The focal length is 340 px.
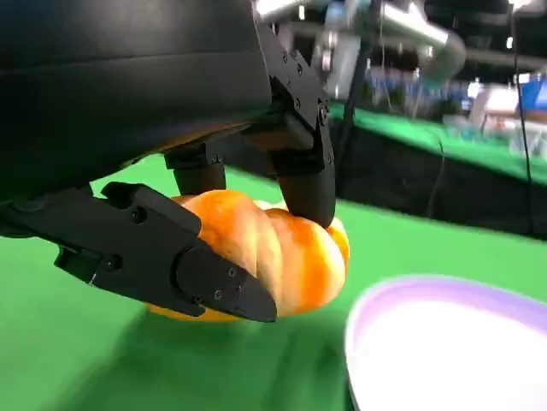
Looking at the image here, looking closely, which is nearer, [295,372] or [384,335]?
[295,372]

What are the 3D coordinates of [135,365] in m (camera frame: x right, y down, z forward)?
(-0.067, 0.074, 0.156)

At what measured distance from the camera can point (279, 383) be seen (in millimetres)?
160

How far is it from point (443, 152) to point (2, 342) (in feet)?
2.609

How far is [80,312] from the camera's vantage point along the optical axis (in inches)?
7.23

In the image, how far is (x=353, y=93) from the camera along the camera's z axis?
2.428 ft

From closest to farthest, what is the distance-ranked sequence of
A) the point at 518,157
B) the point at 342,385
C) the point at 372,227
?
1. the point at 342,385
2. the point at 372,227
3. the point at 518,157

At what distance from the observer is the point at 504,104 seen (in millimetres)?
1734

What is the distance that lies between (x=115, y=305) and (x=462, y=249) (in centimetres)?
35.4

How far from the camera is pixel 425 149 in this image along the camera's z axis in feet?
2.478

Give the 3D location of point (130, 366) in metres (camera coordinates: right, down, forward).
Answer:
(-0.069, 0.075, 0.155)

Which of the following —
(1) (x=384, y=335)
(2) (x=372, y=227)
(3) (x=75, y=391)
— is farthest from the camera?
(2) (x=372, y=227)

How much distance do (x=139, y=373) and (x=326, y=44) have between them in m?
1.468

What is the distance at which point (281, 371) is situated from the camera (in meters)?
0.168

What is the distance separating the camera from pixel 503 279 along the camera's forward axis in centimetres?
32.0

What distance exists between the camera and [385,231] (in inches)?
15.57

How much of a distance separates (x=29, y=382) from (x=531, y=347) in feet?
0.890

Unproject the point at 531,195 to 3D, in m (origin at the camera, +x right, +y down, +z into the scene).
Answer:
(0.557, -0.025, 0.733)

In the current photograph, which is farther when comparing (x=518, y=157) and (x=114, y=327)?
(x=518, y=157)

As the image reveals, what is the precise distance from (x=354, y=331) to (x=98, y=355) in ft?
0.406

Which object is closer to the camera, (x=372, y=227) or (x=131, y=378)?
(x=131, y=378)

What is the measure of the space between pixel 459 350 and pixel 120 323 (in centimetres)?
19.6

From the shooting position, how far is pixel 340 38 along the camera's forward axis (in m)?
1.377
